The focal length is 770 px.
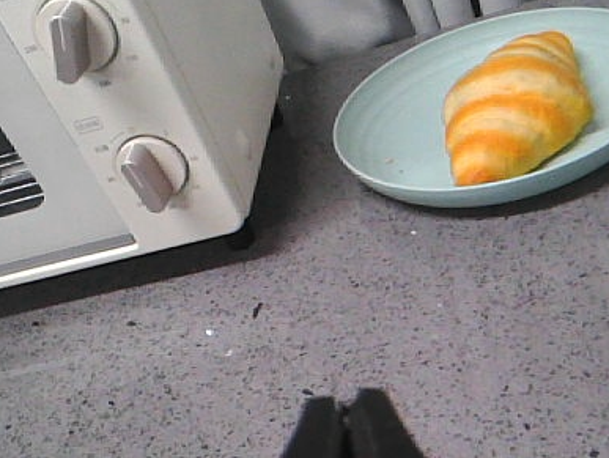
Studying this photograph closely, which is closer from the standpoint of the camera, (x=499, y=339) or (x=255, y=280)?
(x=499, y=339)

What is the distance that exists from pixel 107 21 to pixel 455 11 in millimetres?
350

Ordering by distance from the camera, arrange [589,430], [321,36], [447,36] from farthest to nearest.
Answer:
[321,36] > [447,36] > [589,430]

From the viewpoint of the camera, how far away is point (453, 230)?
41.3cm

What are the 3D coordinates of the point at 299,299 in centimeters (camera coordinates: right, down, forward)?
(-0.2, 3.8, 41.0)

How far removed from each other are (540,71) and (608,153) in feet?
0.21

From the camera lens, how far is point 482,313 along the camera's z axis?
14.06 inches

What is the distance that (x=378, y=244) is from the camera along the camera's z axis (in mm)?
425

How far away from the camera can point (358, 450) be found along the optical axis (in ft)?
0.30

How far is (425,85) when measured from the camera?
0.53 m

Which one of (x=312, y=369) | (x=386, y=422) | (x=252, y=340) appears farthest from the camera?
(x=252, y=340)

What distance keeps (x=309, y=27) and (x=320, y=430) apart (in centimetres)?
60.4

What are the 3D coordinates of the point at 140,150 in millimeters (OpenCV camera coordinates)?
(-82, -39, 394)

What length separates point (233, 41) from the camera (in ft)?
1.57

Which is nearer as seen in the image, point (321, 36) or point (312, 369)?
point (312, 369)

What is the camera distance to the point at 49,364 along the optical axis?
0.44 metres

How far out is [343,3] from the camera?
653mm

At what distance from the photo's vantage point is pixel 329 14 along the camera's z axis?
0.66 meters

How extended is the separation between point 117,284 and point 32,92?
137 mm

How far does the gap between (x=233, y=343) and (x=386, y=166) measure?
14.8 cm

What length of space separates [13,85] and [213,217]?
117 mm

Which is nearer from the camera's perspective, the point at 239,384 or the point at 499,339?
the point at 499,339

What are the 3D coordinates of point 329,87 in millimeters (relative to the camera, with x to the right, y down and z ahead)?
(20, -110, 601)
